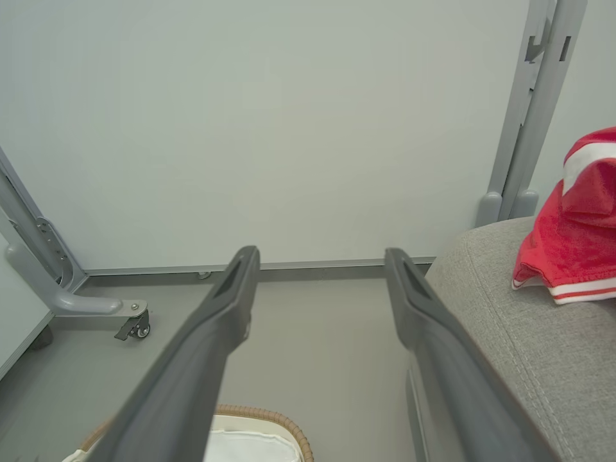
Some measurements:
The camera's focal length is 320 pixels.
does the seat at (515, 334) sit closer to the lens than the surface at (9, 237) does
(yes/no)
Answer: yes
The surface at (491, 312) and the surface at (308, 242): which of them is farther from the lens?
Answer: the surface at (308, 242)
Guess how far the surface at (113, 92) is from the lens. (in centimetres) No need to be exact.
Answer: 54 cm
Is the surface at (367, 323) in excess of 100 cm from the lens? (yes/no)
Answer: no
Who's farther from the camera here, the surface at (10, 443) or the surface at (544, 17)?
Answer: the surface at (10, 443)
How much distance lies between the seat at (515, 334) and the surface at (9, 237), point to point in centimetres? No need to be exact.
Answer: 82 cm
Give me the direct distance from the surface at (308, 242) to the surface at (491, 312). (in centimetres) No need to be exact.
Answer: 46 cm
